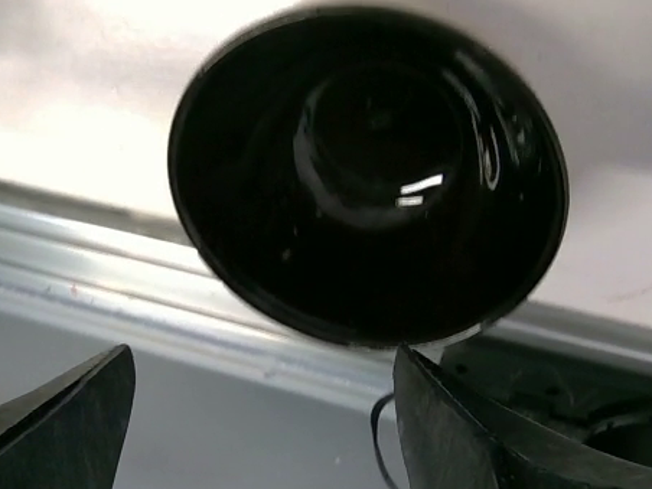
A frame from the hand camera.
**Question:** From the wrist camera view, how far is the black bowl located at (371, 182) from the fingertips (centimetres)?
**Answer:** 8.8 cm

